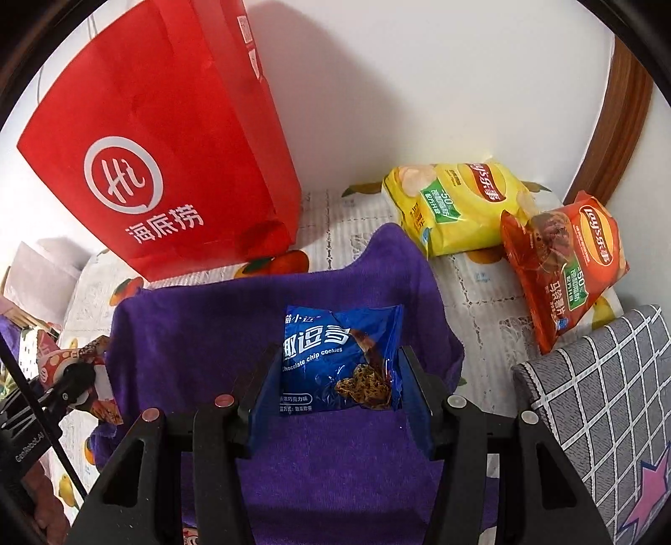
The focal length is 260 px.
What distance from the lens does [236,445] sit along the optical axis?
0.203ft

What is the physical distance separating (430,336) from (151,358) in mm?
265

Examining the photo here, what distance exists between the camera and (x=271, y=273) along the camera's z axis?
0.258 meters

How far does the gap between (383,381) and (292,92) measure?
0.880ft

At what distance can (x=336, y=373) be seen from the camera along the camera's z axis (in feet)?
0.337

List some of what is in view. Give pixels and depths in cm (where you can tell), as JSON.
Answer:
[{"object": "yellow chip bag", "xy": [456, 206], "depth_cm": 20.6}, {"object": "grey checked cushion", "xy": [599, 403]}, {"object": "pink packet", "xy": [54, 364]}, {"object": "orange chip bag", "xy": [565, 260]}, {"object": "red bag", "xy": [168, 151], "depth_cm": 13.0}, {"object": "blue chocolate chip cookie packet", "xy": [339, 356], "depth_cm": 10.4}]

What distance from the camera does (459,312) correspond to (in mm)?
206

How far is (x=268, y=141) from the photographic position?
18.8 centimetres

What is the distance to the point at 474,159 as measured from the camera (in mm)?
281

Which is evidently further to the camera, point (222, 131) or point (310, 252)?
point (310, 252)

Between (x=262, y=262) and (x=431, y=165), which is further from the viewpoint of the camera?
(x=262, y=262)

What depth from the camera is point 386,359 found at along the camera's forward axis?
4.22 inches

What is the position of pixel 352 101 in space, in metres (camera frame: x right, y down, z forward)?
(0.012, -0.193, 0.220)

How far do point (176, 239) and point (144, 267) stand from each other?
91 mm

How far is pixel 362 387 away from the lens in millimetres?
102

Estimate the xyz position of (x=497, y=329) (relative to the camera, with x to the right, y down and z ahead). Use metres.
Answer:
(0.135, 0.037, 0.191)

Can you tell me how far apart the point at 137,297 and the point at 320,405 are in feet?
0.807

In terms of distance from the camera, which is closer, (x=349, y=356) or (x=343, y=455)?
(x=349, y=356)
